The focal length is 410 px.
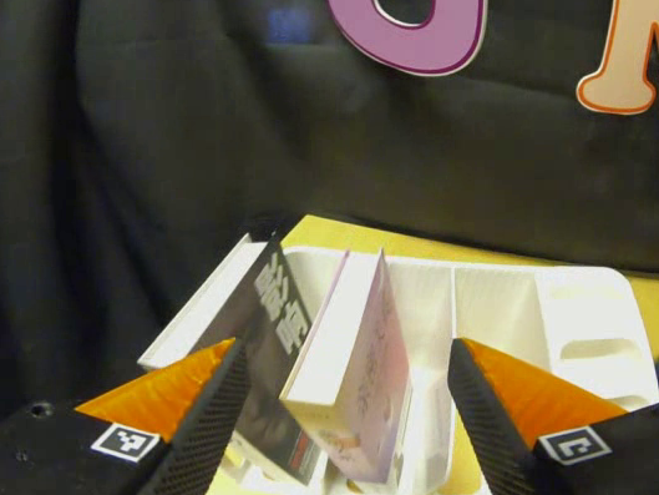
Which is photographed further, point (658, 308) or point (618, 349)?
point (658, 308)

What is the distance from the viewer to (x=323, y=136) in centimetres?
60.1

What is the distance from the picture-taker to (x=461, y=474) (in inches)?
14.65

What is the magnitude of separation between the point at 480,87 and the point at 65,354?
84.5cm

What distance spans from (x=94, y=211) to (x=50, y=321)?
0.781 feet

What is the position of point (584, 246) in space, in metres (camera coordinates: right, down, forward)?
(0.424, 0.016, 0.573)

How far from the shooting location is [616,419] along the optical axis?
0.072 meters

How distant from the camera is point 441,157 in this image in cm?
55.4

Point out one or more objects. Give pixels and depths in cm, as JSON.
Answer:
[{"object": "white shelf", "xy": [554, 319], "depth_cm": 31.0}]

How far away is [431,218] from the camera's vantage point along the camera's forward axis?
2.141ft

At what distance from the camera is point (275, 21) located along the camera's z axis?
0.470 m

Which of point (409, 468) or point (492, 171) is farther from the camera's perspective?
point (492, 171)

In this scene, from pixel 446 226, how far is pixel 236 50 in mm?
467

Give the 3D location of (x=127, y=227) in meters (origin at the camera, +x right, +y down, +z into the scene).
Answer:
(-0.365, -0.027, 0.658)

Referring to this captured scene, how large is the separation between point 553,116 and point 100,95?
643mm

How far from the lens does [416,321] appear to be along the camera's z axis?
0.410 m

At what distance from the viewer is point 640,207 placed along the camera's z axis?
477 mm
